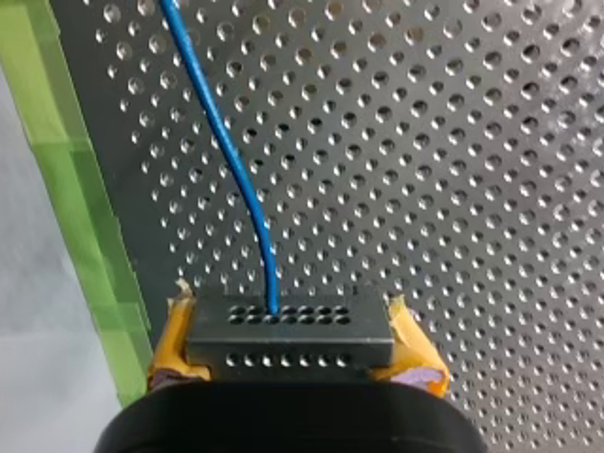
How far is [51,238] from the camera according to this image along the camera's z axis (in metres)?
0.39

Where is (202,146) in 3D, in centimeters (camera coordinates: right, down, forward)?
(-6.1, -5.0, 35.0)

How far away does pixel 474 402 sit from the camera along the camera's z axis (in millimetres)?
446

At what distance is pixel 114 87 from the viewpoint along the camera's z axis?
0.34 m

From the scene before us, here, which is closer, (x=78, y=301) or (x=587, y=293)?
(x=587, y=293)

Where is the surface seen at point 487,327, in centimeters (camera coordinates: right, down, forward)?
(13.2, 7.2, 40.8)

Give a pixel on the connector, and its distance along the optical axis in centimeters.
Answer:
[287, 333], 11.4 centimeters

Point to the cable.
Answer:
(229,150)

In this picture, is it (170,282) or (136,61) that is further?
(170,282)

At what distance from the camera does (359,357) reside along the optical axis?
113 mm

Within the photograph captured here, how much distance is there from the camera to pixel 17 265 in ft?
1.34

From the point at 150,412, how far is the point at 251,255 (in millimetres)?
310

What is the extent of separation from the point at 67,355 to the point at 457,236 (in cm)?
31.6

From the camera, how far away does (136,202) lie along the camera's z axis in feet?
1.22

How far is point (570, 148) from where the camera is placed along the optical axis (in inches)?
13.47

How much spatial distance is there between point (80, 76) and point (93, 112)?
0.072 ft

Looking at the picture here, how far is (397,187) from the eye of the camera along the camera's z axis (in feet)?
1.17

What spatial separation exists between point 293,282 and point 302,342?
28.7 cm

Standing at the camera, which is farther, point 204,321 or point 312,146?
point 312,146
